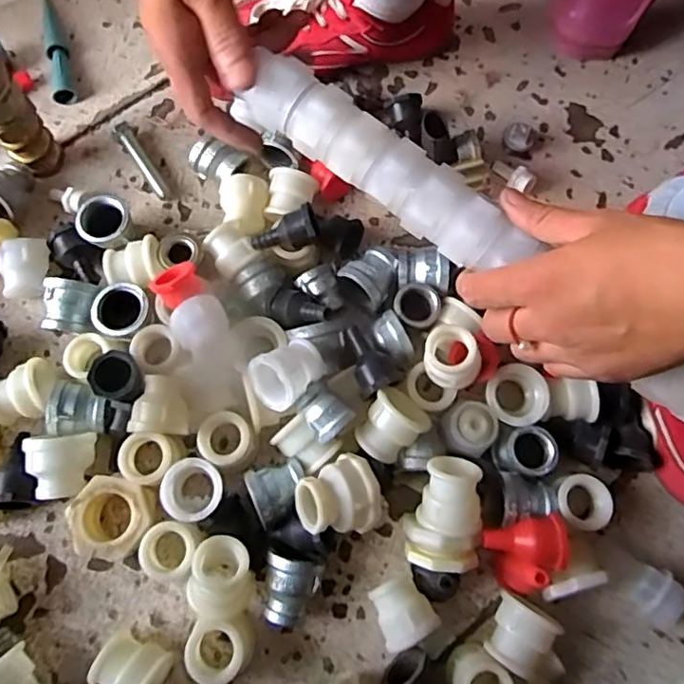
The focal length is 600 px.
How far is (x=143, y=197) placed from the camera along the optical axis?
1.656ft

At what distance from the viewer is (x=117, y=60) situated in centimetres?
53.9

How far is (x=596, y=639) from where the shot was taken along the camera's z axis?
43.5cm

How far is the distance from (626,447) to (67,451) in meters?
0.39

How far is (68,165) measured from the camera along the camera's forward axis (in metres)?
0.51

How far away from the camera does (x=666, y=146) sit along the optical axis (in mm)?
531

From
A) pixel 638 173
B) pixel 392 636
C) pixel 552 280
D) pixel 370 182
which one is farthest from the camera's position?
pixel 638 173

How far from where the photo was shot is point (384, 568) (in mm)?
444

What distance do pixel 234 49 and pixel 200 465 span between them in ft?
0.87

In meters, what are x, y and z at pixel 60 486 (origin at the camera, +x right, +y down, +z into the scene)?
(-0.194, 0.098, 0.422)

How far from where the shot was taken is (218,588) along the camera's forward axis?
0.40 metres

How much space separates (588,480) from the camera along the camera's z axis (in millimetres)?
424

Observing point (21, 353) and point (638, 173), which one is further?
point (638, 173)

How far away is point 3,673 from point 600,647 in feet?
1.27

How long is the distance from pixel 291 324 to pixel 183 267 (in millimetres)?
90

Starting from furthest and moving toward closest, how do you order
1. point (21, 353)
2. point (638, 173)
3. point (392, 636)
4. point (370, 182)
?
point (638, 173), point (21, 353), point (392, 636), point (370, 182)

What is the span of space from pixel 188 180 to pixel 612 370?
1.221 ft

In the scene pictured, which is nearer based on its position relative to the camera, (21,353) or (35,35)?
(21,353)

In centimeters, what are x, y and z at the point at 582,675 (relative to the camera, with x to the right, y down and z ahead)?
(16.1, 22.2, 43.1)

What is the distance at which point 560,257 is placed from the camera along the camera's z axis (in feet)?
0.94

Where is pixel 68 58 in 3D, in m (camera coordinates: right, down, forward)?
(-0.254, -0.264, 0.532)

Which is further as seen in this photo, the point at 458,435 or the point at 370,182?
the point at 458,435

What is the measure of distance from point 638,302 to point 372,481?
204mm
